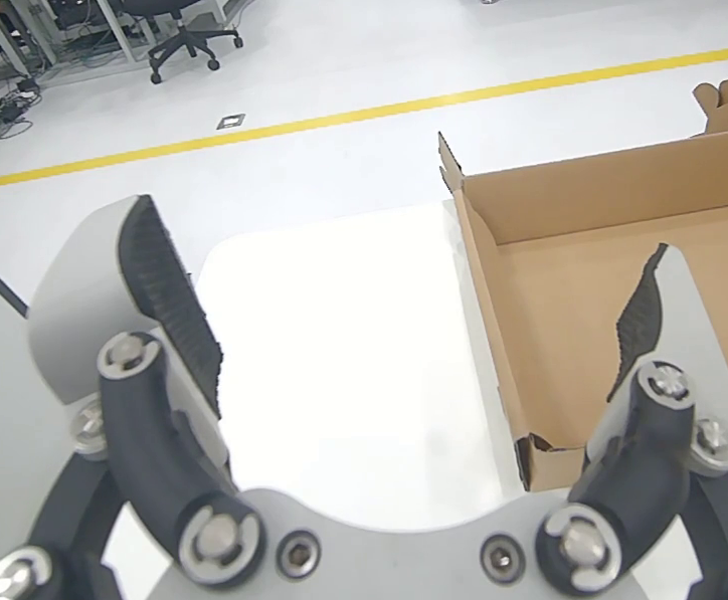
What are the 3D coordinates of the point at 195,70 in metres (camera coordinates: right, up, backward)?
(-1.032, 1.381, -2.791)

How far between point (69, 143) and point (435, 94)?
6.375 feet

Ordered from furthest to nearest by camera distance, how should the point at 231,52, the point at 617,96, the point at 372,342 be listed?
the point at 231,52, the point at 617,96, the point at 372,342

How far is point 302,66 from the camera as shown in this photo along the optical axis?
2.488 m

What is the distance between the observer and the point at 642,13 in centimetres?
211.5

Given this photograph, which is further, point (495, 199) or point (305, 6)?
point (305, 6)

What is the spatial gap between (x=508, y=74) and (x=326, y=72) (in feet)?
3.113

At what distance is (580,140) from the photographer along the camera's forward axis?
159.4 centimetres

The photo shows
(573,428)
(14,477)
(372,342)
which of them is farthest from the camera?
(14,477)

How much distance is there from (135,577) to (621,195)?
43.0 centimetres

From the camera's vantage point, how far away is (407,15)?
8.758 ft

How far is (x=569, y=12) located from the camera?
89.32 inches

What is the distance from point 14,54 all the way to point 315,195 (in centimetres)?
297.2

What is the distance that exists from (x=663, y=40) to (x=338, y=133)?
1.551m

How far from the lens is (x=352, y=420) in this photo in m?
0.350

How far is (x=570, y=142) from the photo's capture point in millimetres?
1599

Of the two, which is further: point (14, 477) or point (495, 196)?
point (14, 477)

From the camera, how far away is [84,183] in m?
2.173

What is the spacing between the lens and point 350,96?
84.67 inches

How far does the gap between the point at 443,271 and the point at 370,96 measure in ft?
6.299

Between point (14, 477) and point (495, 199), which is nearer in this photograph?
point (495, 199)

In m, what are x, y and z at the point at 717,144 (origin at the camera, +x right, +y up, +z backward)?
(0.289, 0.124, -0.353)

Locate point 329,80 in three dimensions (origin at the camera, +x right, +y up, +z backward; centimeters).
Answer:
(-18.0, 109.8, -230.5)
